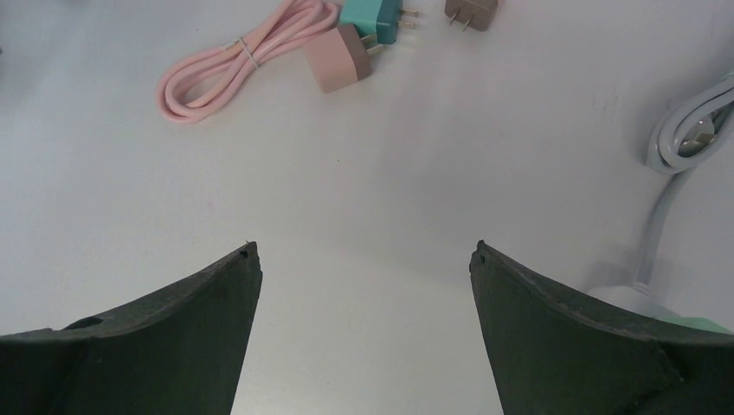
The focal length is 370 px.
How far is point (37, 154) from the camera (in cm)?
31.9
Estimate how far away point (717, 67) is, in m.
0.30
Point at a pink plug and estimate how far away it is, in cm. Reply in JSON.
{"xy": [338, 54], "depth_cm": 29.4}
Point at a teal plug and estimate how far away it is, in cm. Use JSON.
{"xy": [368, 17], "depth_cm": 30.2}
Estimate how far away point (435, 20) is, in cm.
32.8
